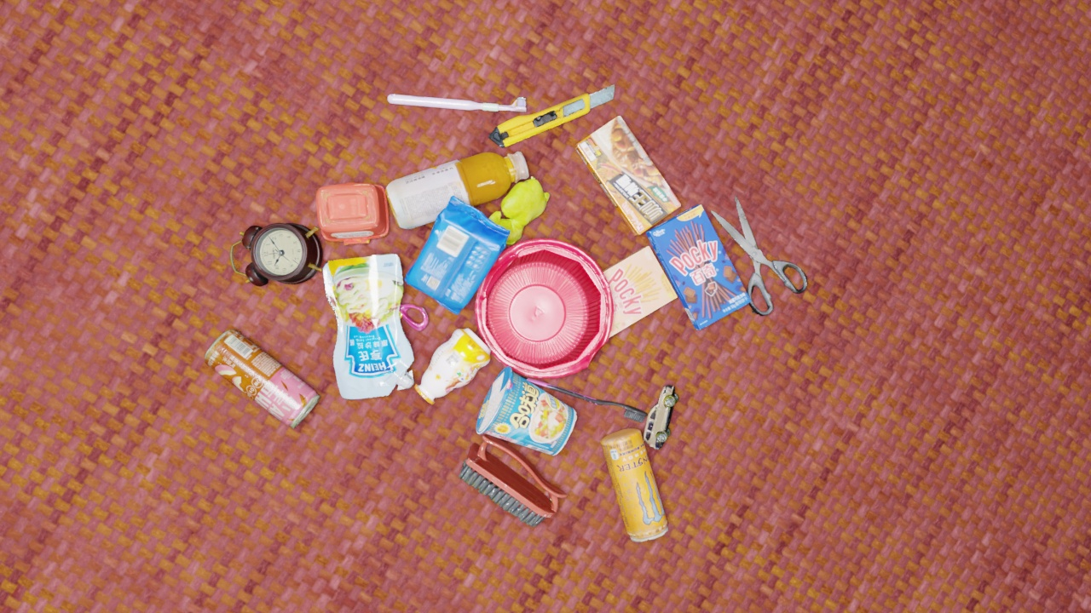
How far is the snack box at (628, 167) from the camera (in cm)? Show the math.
Edges: (595, 130), (659, 222)
Actual size ≈ 15.6 cm
Apparent size = √((659 - 595)² + (222 - 130)²) = 112 px
Focal length ≈ 780 px
Depth = focal length × actual size / apparent size = 780 × 15.6 / 112 = 108.6 cm
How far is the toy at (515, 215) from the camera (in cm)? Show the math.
Edges: (549, 194), (506, 243)
Actual size ≈ 8.8 cm
Apparent size = √((549 - 506)² + (243 - 194)²) = 65 px
Depth = focal length × actual size / apparent size = 780 × 8.8 / 65 = 105.6 cm
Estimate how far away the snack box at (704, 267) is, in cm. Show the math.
Edges: (672, 218), (723, 317)
Actual size ≈ 15.7 cm
Apparent size = √((723 - 672)² + (317 - 218)²) = 111 px
Depth = focal length × actual size / apparent size = 780 × 15.7 / 111 = 110.3 cm
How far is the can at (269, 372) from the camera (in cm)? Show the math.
Edges: (214, 340), (308, 413)
Actual size ≈ 15.7 cm
Apparent size = √((308 - 214)² + (413 - 340)²) = 119 px
Depth = focal length × actual size / apparent size = 780 × 15.7 / 119 = 102.9 cm
